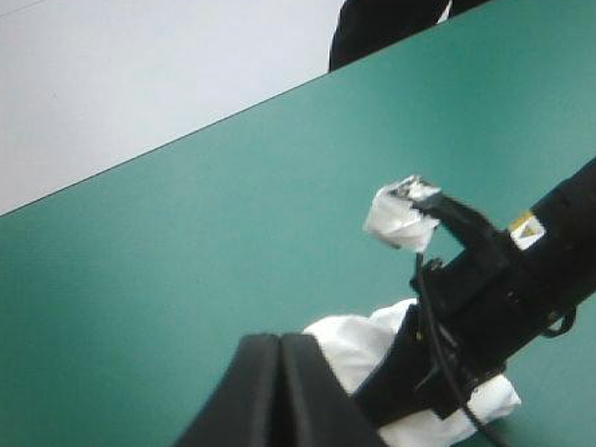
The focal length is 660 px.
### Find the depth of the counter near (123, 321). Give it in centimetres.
approx. 59.2 centimetres

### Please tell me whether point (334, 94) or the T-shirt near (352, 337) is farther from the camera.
point (334, 94)

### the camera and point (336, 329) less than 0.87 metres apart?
yes

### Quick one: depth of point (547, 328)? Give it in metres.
approx. 0.401 metres

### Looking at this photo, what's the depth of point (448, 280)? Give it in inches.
approx. 16.1 inches

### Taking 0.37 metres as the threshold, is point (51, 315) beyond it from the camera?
yes

